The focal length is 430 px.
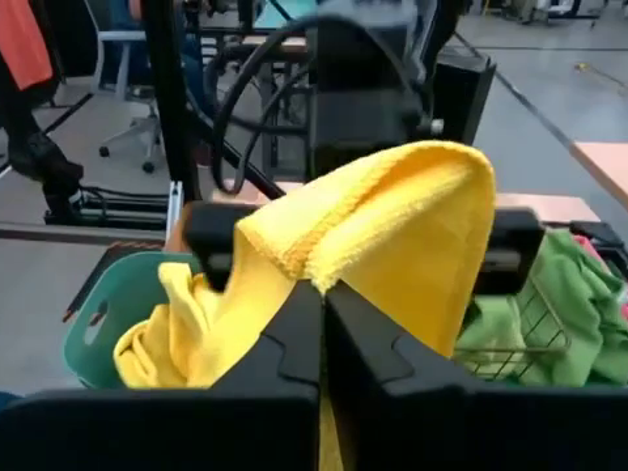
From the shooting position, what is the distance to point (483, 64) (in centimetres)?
248.7

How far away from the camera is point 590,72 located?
13.625 ft

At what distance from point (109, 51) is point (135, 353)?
7.186 ft

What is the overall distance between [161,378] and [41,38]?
3737 millimetres

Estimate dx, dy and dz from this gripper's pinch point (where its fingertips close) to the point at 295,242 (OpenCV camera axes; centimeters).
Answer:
(-0.5, -1.6, 0.6)

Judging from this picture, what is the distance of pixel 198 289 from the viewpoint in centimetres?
47.4

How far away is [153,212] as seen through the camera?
79.8 centimetres

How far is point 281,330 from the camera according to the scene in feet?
0.251

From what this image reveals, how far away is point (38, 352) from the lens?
1481 mm

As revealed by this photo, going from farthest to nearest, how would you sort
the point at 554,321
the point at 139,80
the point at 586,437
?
1. the point at 139,80
2. the point at 554,321
3. the point at 586,437

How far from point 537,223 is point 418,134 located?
0.247 feet

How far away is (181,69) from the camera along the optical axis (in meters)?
0.594

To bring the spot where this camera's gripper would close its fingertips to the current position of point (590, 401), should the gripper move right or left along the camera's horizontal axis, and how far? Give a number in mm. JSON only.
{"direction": "right", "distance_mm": 22}

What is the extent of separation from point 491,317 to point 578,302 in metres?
0.124

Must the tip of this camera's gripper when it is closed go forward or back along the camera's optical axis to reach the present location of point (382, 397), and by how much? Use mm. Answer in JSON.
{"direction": "back", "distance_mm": 49}

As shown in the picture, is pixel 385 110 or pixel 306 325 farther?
pixel 385 110

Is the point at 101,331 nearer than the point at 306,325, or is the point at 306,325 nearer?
the point at 306,325

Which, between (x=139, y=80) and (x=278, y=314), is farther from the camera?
(x=139, y=80)

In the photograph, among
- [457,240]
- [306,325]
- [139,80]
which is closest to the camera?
[306,325]

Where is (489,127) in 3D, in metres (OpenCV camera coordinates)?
(1.256, -0.777, 3.181)

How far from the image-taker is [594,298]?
1.777 feet

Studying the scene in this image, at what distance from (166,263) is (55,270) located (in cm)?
165.8

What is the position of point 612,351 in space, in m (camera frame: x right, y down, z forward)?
(0.364, 0.142, 0.555)

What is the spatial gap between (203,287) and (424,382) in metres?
0.444

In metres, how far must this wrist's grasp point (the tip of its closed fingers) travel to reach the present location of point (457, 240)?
0.056

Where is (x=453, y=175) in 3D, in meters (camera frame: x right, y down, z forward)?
(0.041, -0.018, 0.130)

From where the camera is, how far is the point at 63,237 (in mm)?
2016
